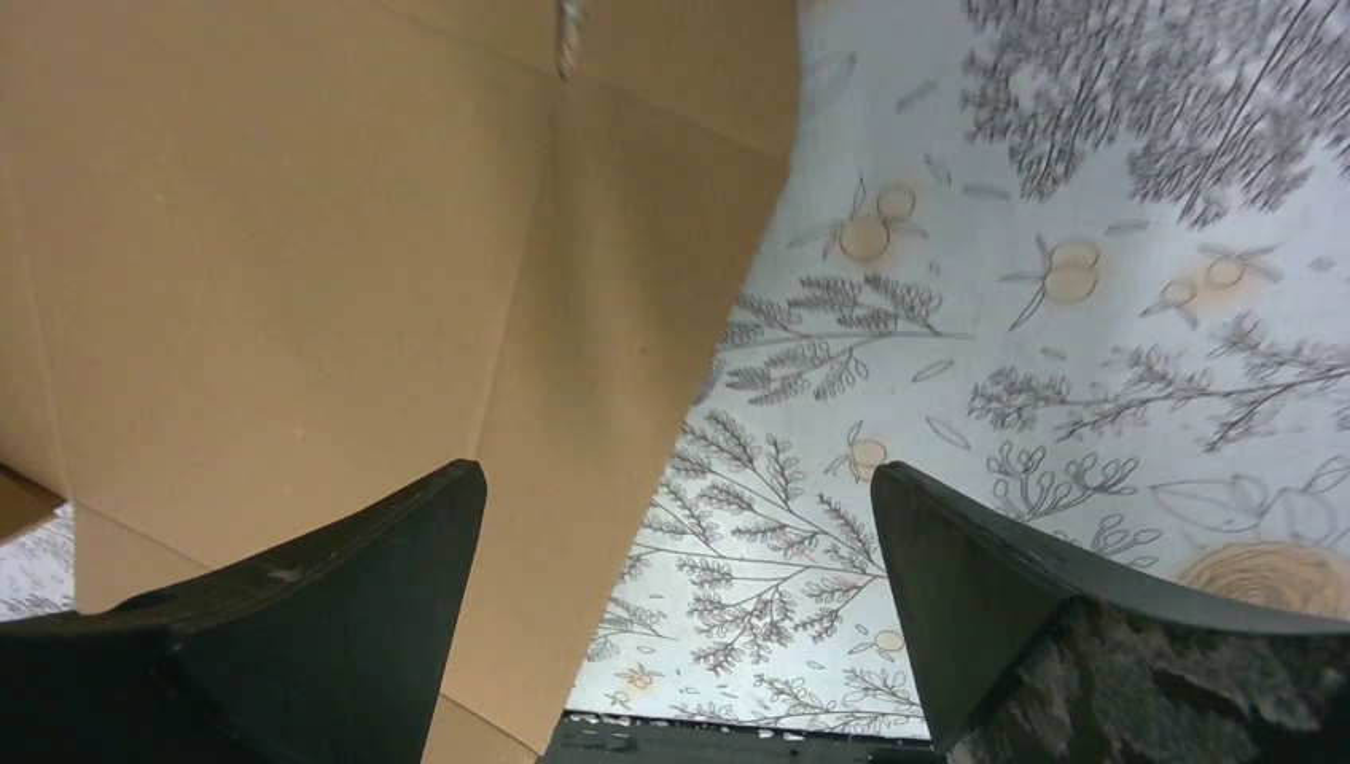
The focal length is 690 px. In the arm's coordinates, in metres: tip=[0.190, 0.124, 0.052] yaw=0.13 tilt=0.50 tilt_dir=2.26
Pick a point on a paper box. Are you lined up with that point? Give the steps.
Paper box: pixel (378, 250)
Spot straight below the gripper: (730, 378)
Gap right in the picture ≈ -0.107 m
Gap up in the picture ≈ 0.030 m
Picture right, in the arm's axes = (cos(yaw), sin(yaw)) = (cos(0.13), sin(0.13)) = (0.992, 0.130)
Picture up, in the arm's axes = (-sin(yaw), cos(yaw)) = (-0.130, 0.992)
Move = gap right × picture right + gap up × picture up = -0.107 × (0.992, 0.130) + 0.030 × (-0.130, 0.992) = (-0.110, 0.016) m
Target = tip + move = (0.190, 0.124) + (-0.110, 0.016) = (0.080, 0.140) m
Length of the move = √((-0.110)² + 0.016²) = 0.111 m
Lined up (within 0.02 m)? 0.111 ≥ 0.02, so no
